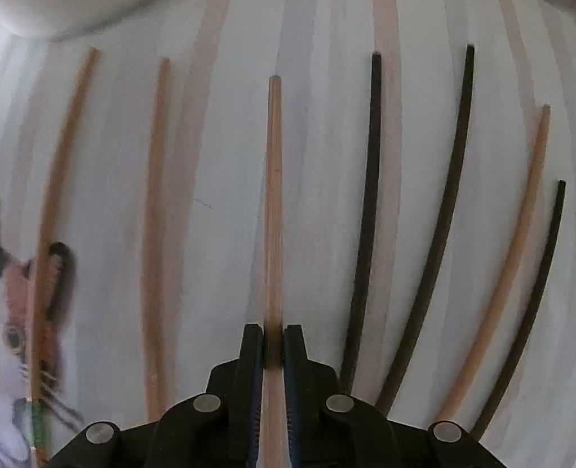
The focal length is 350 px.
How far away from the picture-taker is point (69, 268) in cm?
13.8

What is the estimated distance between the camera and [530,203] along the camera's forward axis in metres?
0.14

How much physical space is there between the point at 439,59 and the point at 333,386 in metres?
0.15

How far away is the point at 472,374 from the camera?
132 millimetres

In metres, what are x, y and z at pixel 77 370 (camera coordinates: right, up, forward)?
(-0.099, -0.065, 0.135)

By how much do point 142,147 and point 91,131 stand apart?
0.03m

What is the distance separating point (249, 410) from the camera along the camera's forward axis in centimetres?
7.3

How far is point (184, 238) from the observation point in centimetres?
13.9

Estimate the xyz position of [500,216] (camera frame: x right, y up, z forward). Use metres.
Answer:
(0.097, 0.008, 0.139)

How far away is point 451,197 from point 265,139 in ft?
0.27

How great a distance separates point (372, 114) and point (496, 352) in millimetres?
122

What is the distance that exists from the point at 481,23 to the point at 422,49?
0.158ft

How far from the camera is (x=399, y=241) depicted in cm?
13.9

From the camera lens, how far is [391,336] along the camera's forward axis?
0.14m

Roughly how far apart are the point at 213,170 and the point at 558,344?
0.621ft

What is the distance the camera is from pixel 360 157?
0.14m

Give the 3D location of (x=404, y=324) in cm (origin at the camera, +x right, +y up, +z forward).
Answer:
(4.9, -3.7, 13.6)

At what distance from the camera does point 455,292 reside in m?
0.14
